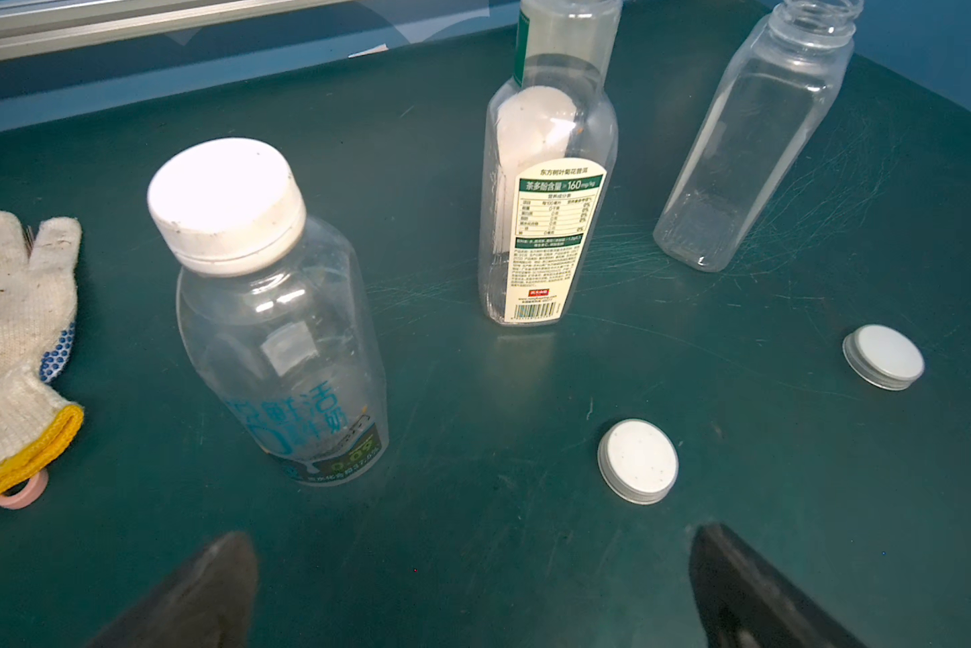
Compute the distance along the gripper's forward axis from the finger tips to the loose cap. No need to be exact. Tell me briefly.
4 in or so.
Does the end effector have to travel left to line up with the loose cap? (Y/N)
N.
